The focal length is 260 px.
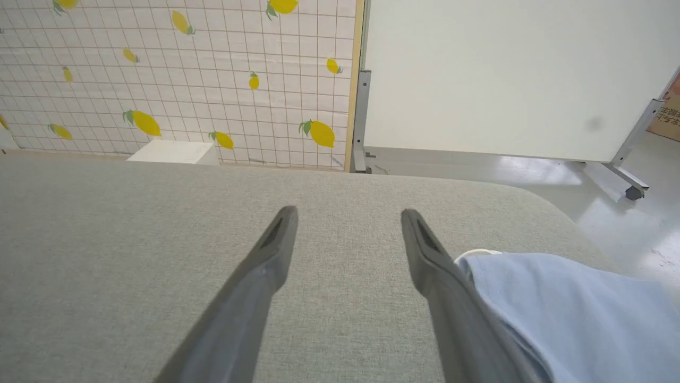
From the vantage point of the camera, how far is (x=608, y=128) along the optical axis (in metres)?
1.029

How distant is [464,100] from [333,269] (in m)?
0.964

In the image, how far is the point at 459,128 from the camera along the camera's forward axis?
1046mm

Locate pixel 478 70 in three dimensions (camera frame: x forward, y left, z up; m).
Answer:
(0.913, -0.488, 0.426)

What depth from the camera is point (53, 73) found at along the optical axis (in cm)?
77.5

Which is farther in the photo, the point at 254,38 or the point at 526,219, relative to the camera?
the point at 254,38

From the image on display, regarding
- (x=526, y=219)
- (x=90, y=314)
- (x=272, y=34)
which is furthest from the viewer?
(x=272, y=34)

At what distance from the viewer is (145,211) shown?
0.970 ft

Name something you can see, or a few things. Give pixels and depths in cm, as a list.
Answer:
- wheeled stand (504, 79): 93.0 cm
- garment (574, 308): 18.6 cm

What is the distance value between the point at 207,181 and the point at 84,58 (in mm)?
804

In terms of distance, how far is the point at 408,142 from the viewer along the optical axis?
3.568 ft

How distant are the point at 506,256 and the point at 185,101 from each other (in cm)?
94.0

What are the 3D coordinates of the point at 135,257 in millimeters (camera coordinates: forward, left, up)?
(242, 192, -62)

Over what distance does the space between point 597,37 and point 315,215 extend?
1.177 meters

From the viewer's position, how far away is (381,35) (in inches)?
33.61

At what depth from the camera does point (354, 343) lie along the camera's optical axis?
0.639 ft

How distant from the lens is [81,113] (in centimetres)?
85.8
